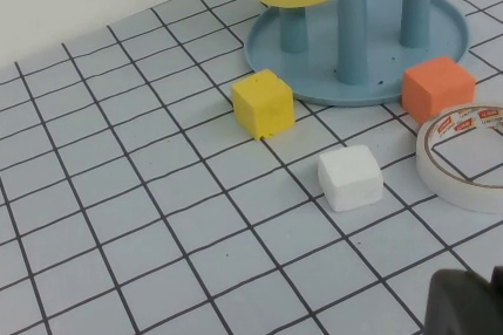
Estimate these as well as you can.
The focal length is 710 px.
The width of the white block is 39 millimetres.
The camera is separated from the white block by 465 millimetres.
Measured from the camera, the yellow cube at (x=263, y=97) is 529 millimetres away.
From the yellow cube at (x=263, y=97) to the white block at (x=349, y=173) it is 98 millimetres.
